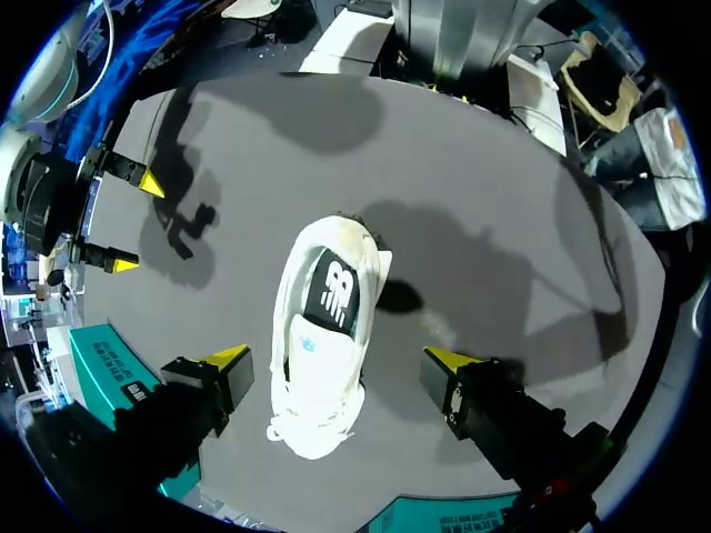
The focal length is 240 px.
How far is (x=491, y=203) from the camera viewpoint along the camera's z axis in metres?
0.242

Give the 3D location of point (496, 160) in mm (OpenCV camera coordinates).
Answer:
(193, -137, 239)

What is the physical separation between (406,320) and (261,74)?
452mm

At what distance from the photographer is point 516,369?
0.770 ft

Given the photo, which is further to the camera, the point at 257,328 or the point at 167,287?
the point at 167,287

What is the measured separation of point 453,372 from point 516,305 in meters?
0.237

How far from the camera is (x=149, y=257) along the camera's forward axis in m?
0.323

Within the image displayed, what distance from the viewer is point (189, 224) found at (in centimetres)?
30.6

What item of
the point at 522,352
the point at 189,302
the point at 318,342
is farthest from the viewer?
the point at 189,302

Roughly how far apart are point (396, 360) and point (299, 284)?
0.150 metres

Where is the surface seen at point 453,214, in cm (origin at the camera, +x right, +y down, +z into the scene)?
(12.4, -5.9, 25.1)

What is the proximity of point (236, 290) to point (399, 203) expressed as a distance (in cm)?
23.7

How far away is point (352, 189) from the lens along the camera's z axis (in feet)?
0.881

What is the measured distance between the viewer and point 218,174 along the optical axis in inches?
11.72

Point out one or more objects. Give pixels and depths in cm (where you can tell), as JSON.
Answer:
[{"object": "matte grey table", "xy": [501, 221], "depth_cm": 24.1}, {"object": "white round-toed shoe", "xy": [327, 322]}]

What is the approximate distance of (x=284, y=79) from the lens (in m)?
0.282

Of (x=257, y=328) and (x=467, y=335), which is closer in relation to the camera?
(x=467, y=335)

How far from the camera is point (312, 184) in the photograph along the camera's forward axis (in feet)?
0.905
